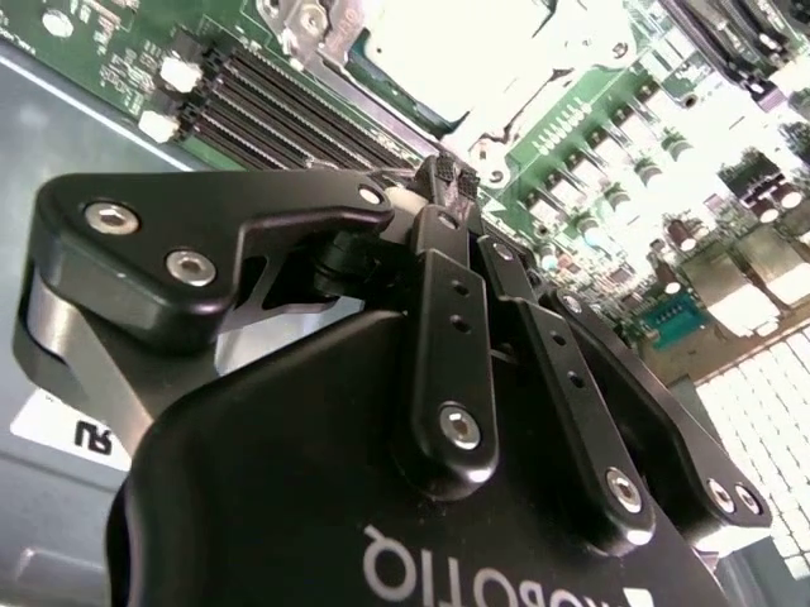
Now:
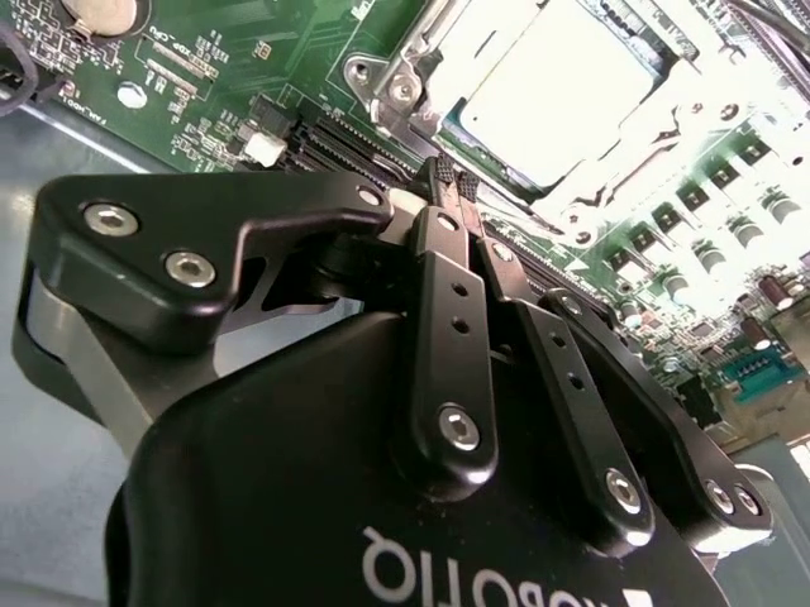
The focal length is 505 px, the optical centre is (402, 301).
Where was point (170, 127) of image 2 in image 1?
[97, 57]
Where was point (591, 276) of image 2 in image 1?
[509, 217]
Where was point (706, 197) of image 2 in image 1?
[608, 137]
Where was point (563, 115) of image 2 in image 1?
[462, 49]
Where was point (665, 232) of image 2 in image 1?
[572, 171]
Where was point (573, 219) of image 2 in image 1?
[482, 155]
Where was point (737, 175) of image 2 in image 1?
[633, 113]
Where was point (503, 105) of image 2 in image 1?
[404, 38]
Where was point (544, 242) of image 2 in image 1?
hidden
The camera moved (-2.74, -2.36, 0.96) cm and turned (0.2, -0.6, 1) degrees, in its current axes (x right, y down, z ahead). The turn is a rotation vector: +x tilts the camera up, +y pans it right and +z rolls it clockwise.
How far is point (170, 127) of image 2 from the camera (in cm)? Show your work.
Same point in image 1: (97, 57)
Lens distortion: small
Corrected for the turn = (97, 57) rotated by (-0.2, 0.6, -1) degrees = (101, 66)
Shift in x = 101 - 170 = -69 px
Pixels from centre = 101 - 402 = -301 px
Depth = (focal length * move right - pixels from centre * move ahead) / shift = (505 * (-2.74) - (-301) * 0.96) / (-69) = (-1383.7 - (-288.96)) / (-69) = -1094.74 / (-69) = 15.9 cm
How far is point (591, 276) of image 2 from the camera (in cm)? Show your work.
Same point in image 1: (509, 217)
Lens distortion: small
Corrected for the turn = (509, 217) rotated by (-0.2, 0.6, -1) degrees = (513, 217)
Shift in x = 513 - 591 = -78 px
Pixels from centre = 513 - 402 = 111 px
Depth = (focal length * move right - pixels from centre * move ahead) / shift = (505 * (-2.74) - 111 * 0.96) / (-78) = (-1383.7 - 106.56) / (-78) = -1490.26 / (-78) = 19.1 cm
